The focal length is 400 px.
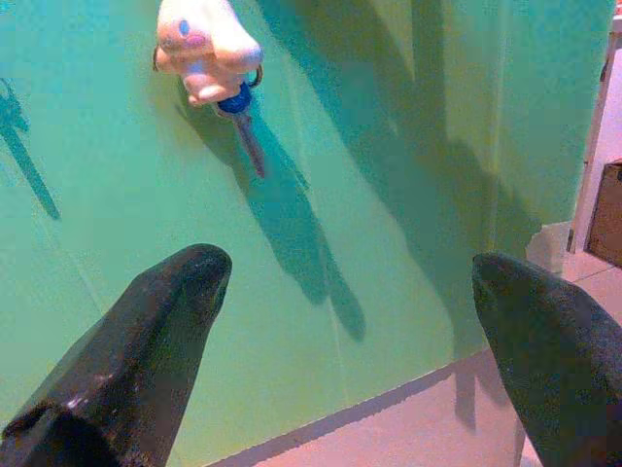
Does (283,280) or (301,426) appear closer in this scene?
(283,280)

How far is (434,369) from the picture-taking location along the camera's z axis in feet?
1.085

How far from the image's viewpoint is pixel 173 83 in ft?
0.568

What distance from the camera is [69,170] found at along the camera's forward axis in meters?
0.176

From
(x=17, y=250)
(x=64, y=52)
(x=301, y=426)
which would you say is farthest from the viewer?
(x=301, y=426)

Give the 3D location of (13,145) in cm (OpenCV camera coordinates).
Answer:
(-12.6, -3.6, 16.5)

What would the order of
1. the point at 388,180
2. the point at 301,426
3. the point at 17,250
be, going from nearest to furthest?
the point at 17,250, the point at 388,180, the point at 301,426

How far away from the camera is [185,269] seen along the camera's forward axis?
0.081 m

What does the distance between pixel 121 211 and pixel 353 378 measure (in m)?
0.206

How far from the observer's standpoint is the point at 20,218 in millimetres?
178

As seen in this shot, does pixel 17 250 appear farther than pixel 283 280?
No

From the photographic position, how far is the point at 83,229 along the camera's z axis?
0.618 ft

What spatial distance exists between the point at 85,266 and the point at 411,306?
20.7 cm

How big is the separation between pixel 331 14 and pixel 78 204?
147 mm

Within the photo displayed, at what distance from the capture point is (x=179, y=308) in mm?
74

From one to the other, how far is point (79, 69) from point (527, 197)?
26.9cm

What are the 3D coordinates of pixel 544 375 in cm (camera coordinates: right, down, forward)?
(4.3, 2.6, 7.3)

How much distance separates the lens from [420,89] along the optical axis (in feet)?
0.694

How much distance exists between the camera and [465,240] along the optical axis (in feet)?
0.887

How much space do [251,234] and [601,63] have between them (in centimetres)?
23.7

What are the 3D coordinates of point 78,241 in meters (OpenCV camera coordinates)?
(-0.114, 0.004, 0.190)

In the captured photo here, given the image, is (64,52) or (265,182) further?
(265,182)
